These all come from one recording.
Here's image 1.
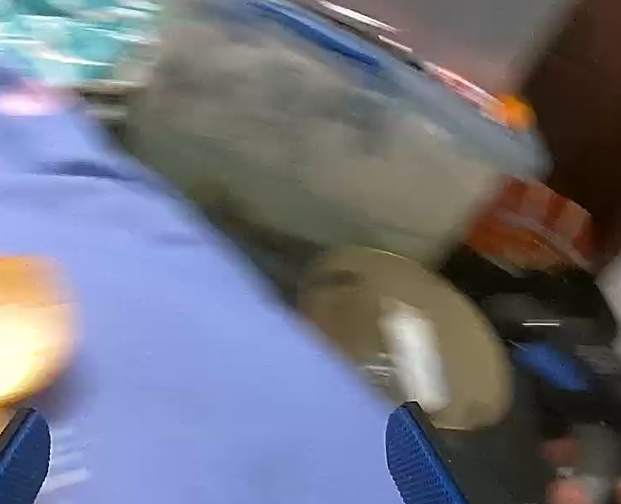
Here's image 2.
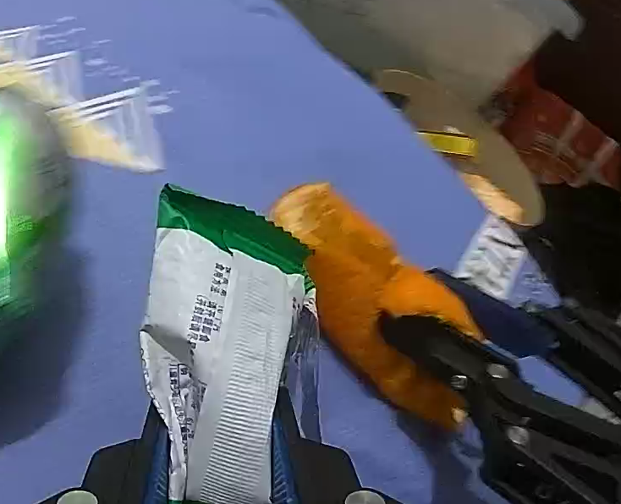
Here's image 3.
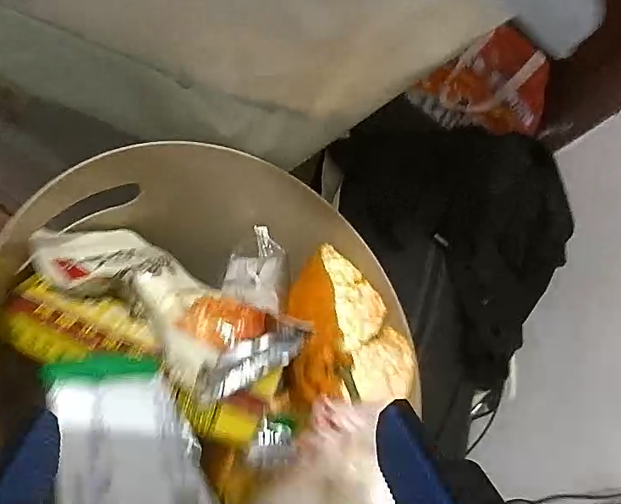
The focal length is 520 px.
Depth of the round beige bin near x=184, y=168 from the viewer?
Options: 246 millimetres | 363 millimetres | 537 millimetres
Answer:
246 millimetres
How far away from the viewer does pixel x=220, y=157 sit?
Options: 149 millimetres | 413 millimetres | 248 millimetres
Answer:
248 millimetres
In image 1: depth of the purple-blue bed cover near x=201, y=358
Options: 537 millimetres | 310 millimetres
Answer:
310 millimetres
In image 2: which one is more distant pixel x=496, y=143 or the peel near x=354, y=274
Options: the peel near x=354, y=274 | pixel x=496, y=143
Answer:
pixel x=496, y=143
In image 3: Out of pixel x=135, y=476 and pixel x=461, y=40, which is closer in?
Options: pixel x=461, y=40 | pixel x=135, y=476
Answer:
pixel x=135, y=476
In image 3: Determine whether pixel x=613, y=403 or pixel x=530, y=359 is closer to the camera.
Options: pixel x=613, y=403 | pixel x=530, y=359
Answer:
pixel x=613, y=403
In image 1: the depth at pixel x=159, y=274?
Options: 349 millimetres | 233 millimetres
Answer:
349 millimetres
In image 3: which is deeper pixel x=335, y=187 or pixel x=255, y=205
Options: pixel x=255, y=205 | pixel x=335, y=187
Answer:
pixel x=335, y=187
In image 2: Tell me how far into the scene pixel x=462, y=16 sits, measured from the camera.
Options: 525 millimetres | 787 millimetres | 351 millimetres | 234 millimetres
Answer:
525 millimetres
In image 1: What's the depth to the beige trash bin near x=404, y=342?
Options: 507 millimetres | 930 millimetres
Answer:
507 millimetres
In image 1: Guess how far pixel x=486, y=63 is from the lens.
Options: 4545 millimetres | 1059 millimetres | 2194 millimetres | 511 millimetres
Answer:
511 millimetres
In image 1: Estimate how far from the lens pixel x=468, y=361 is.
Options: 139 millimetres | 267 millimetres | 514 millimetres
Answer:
514 millimetres
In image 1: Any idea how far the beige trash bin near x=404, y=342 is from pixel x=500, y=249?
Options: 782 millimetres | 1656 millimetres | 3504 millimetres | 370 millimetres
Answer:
782 millimetres
